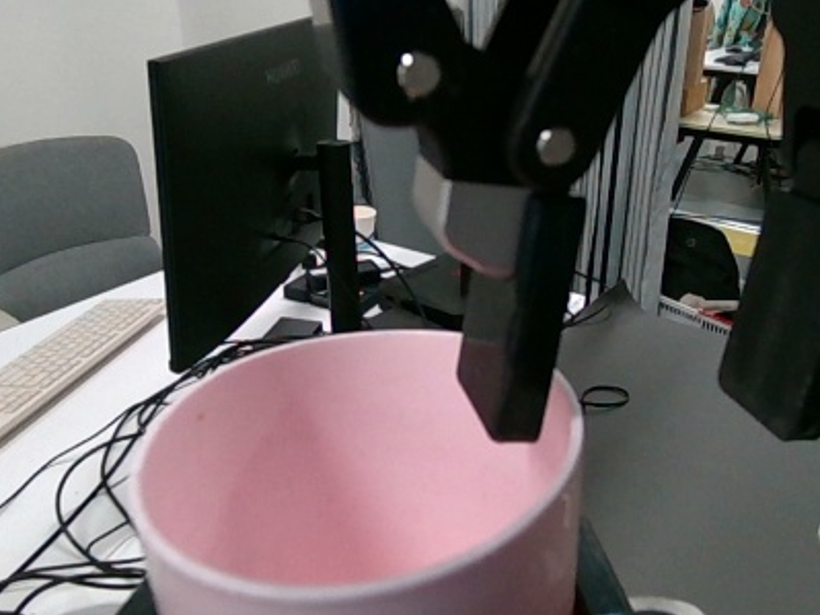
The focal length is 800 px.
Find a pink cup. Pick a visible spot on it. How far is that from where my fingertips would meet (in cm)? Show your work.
Where the fingertips would meet: at (392, 585), depth ~ 16.4 cm
Pink cup: at (364, 562), depth ~ 15.6 cm
Ahead = object depth - fingertip depth = 15.6 - 16.4 = -0.8 cm
Right of the fingertips ~ -0.5 cm
Down from the fingertips ~ -0.8 cm
Distance = sqrt(ahead**2 + right**2 + down**2) = sqrt((-0.8)**2 + (-0.5)**2 + (-0.8)**2) = 1.2 cm
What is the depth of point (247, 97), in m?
0.87
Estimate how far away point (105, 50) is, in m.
2.42
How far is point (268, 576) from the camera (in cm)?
14.2
